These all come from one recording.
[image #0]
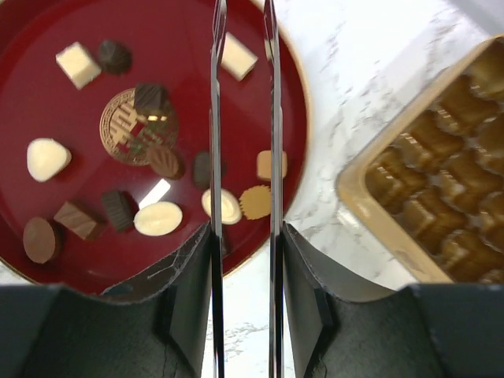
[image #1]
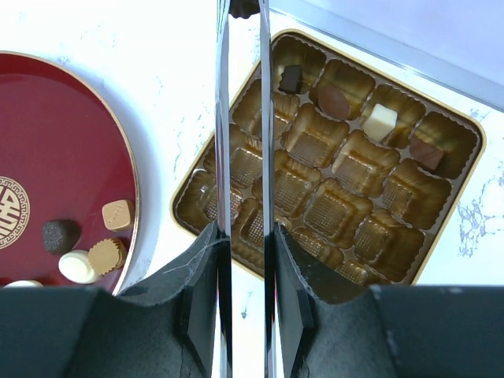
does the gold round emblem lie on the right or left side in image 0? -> left
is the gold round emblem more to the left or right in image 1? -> left
